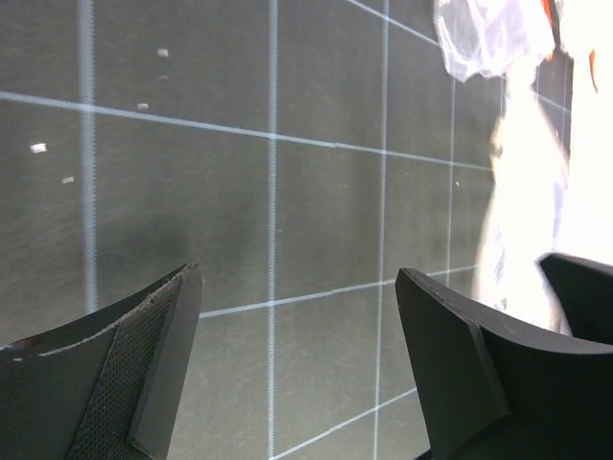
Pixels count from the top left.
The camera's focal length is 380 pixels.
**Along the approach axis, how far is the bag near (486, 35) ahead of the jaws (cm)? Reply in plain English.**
It's 31.2 cm.

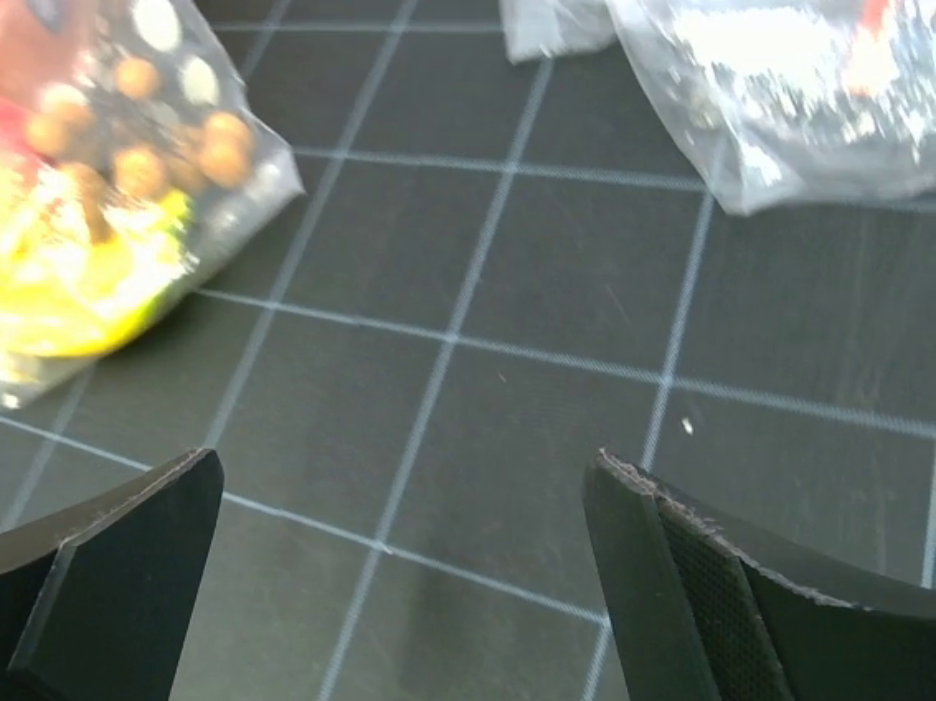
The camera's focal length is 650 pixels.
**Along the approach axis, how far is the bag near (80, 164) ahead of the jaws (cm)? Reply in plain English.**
It's 21.7 cm.

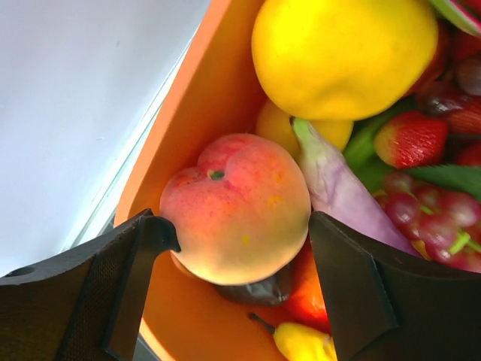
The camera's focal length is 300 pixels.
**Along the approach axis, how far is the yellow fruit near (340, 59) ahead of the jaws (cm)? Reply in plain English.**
It's 3.1 cm.

